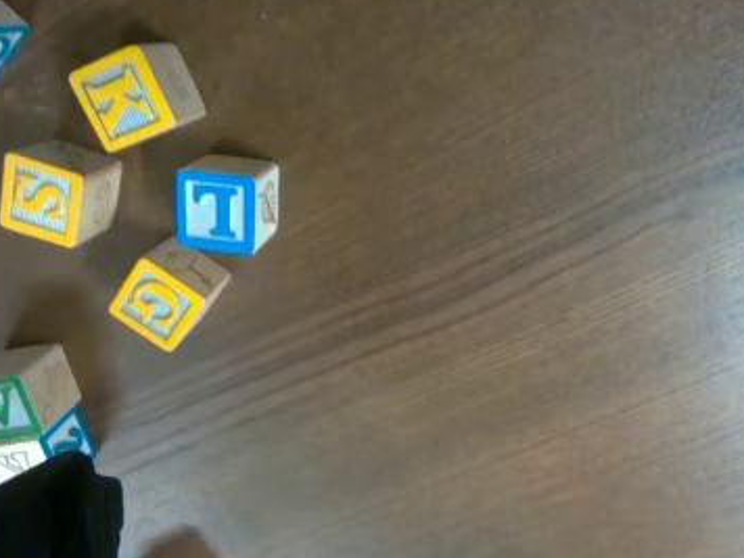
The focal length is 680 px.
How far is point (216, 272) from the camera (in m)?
0.286
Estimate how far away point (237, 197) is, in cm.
25.1
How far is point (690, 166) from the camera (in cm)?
26.8
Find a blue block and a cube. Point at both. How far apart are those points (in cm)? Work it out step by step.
Blue block: at (214, 195), depth: about 25.2 cm
Cube: at (59, 178), depth: about 25.3 cm
Offset across the image: about 5.9 cm
Depth offset = 25.3 - 25.2 = 0.1 cm
Straight-line distance = sqrt(offset across the image^2 + depth offset^2) = sqrt(5.9^2 + 0.1^2) = 5.9 cm
